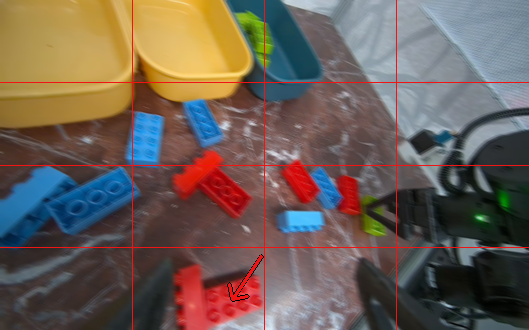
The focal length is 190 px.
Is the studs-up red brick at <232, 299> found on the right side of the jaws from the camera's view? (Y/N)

N

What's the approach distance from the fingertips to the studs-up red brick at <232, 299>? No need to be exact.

6 centimetres

